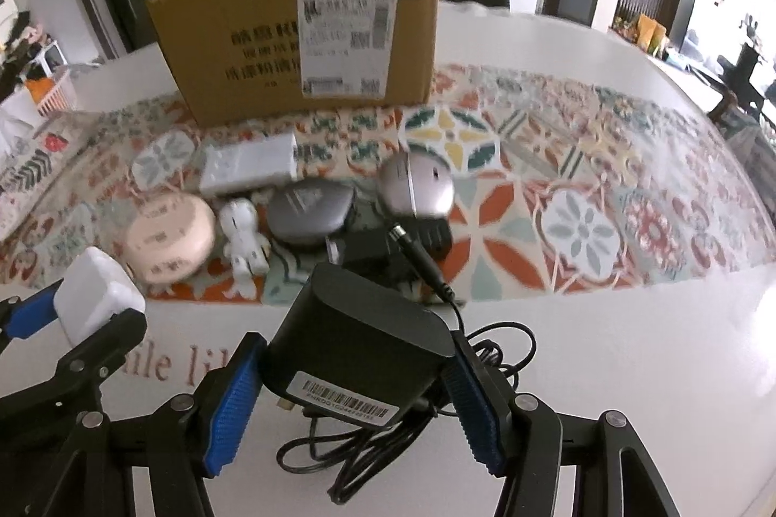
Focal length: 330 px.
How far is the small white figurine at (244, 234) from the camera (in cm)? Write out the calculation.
True size: about 6.5 cm
Edge pixels: (241, 198), (250, 299)
Size in the image = sqrt((250 - 241)^2 + (299 - 198)^2) = 101 px
Depth = focal length * true size / size in the image = 330 * 6.5 / 101 = 21.2 cm
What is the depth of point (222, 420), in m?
0.072
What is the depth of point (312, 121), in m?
0.286
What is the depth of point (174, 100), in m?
0.348
